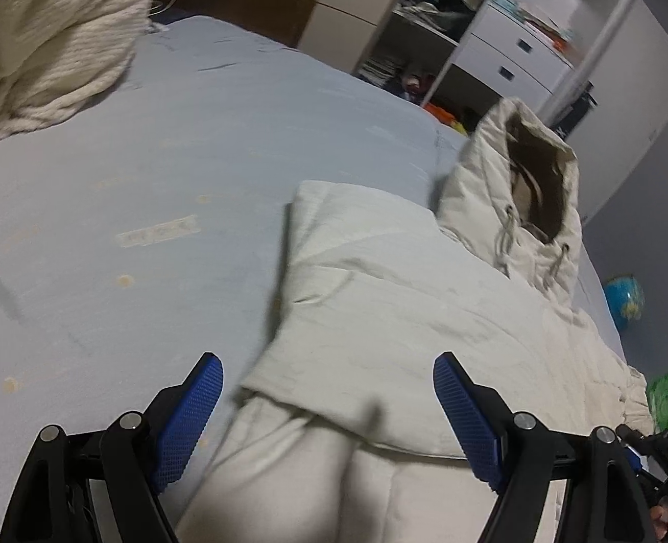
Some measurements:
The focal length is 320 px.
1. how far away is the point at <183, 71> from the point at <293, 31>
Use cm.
53.9 cm
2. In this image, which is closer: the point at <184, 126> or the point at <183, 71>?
the point at <184, 126>
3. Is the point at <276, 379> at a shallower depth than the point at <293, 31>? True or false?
true
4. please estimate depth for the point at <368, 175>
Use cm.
42.2 cm
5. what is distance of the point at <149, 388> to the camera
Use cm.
14.4 cm
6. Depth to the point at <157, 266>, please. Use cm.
20.0 cm
